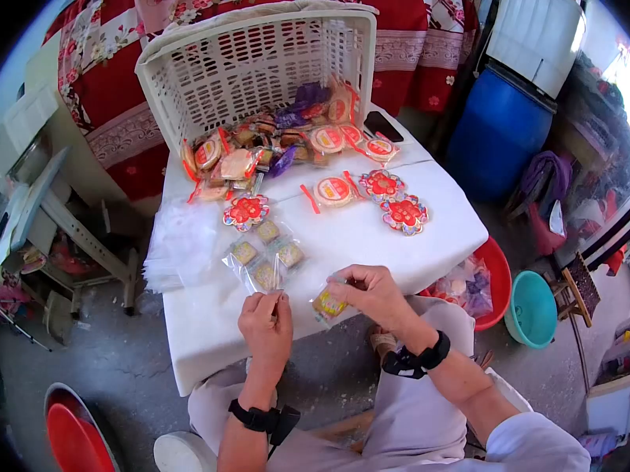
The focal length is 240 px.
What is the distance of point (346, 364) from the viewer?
2.443 feet

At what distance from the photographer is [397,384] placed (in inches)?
15.97

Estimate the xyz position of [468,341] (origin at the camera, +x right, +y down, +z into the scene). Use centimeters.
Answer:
(27.4, 18.4, 33.9)

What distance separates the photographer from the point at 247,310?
31.6 centimetres

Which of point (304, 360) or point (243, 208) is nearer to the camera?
point (243, 208)

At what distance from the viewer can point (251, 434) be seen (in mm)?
249

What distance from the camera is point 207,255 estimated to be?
40.9cm

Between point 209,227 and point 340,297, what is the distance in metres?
0.299

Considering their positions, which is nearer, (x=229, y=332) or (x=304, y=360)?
(x=229, y=332)

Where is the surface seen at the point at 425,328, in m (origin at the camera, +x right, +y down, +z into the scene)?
(0.146, 0.122, 0.282)

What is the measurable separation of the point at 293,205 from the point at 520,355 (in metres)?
1.108

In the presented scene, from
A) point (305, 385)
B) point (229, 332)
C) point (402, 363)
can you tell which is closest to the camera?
point (402, 363)

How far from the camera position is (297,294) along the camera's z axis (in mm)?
390

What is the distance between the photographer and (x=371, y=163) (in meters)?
0.570

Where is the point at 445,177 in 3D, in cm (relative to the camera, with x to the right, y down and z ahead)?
(32.3, -15.2, 53.1)

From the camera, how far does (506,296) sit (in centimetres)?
72.3

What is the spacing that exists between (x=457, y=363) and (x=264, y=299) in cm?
29.9

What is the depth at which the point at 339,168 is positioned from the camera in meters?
0.540

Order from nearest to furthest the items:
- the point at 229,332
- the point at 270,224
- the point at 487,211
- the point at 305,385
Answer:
the point at 229,332 < the point at 270,224 < the point at 305,385 < the point at 487,211

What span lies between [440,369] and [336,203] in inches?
13.76

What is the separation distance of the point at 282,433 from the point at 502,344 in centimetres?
98.1

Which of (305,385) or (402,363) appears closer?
(402,363)

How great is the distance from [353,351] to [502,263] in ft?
2.347
